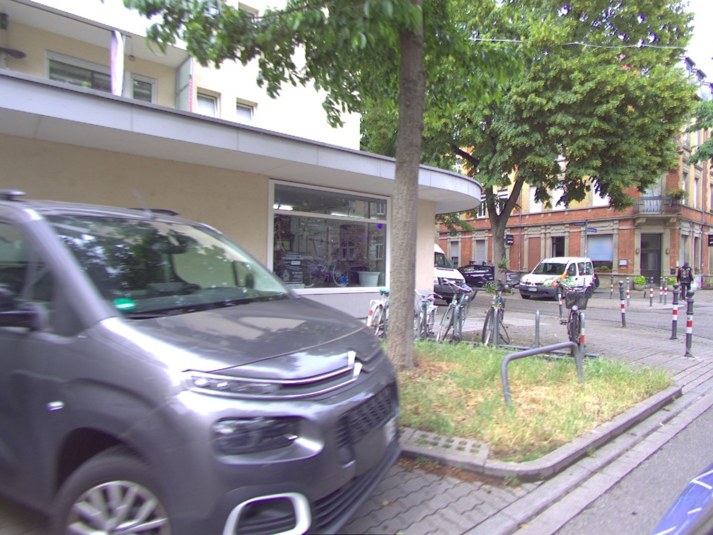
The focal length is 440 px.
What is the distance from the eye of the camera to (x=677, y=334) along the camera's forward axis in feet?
30.7

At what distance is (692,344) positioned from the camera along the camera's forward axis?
26.4 feet

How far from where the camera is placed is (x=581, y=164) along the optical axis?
18.2 m

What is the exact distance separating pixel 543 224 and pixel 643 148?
14.2 meters

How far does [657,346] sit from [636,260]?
74.0 ft

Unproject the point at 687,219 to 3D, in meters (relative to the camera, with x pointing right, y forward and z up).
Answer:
(20.38, 27.45, 2.87)

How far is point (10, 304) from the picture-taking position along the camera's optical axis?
2202 millimetres

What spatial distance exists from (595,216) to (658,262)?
15.2 feet

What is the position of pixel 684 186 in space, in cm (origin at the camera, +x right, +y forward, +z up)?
(1852, 2520, 444)

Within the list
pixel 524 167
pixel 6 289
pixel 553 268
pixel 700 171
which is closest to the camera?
pixel 6 289

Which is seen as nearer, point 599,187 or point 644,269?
point 599,187

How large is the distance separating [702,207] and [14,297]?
36.7 m

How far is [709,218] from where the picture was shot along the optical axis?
1183 inches

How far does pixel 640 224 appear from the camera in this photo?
2673 centimetres

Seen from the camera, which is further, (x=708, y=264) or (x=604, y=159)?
(x=708, y=264)

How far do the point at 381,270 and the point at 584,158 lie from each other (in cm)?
984

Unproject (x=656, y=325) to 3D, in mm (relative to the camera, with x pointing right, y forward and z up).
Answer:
(7292, 10882, -1349)

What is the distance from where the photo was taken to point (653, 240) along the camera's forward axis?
28401 millimetres

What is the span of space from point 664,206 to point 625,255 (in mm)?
3464

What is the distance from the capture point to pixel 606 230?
28235 mm

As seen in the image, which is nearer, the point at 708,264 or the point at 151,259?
the point at 151,259

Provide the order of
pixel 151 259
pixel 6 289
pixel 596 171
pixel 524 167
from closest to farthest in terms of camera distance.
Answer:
pixel 6 289
pixel 151 259
pixel 596 171
pixel 524 167

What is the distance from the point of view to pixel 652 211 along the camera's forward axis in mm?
25796
